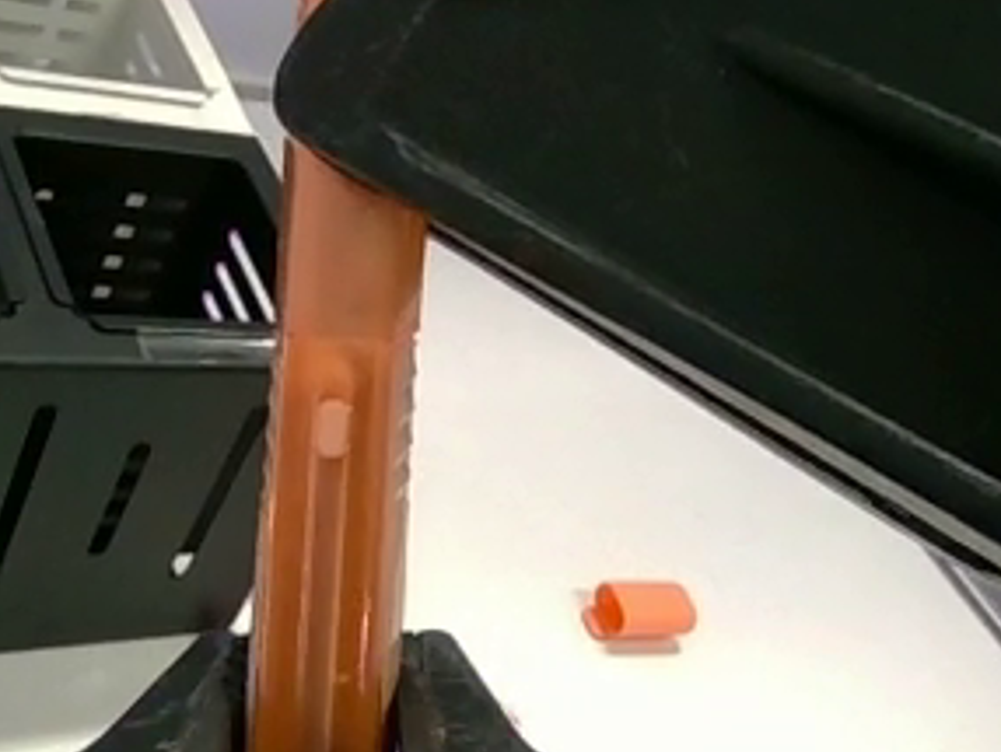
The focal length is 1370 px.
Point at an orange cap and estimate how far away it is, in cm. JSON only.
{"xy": [635, 610], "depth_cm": 54.4}
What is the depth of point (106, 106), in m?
0.420
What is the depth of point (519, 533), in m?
0.572
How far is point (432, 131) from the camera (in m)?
0.106
